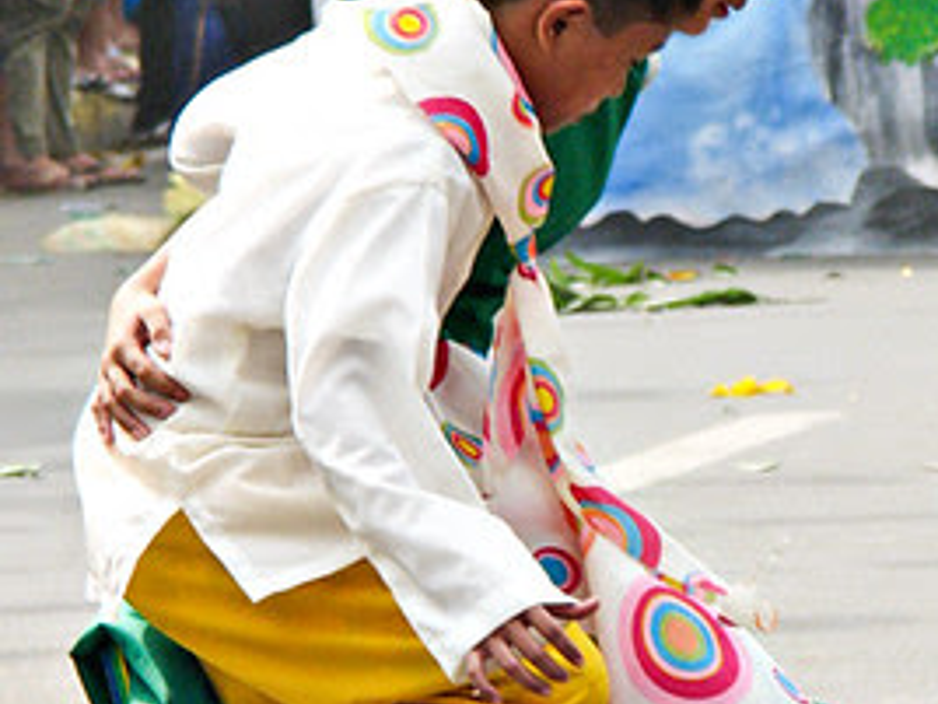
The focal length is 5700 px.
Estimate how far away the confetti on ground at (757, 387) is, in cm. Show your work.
Edges: (710, 395), (793, 387)
Physical span ≈ 24.6 cm
Span in pixels = √((793 - 710)² + (395 - 387)²) = 83 px
Distance = focal length · physical span / span in pixels = 5700 · 24.6 / 83 = 1689.4 cm
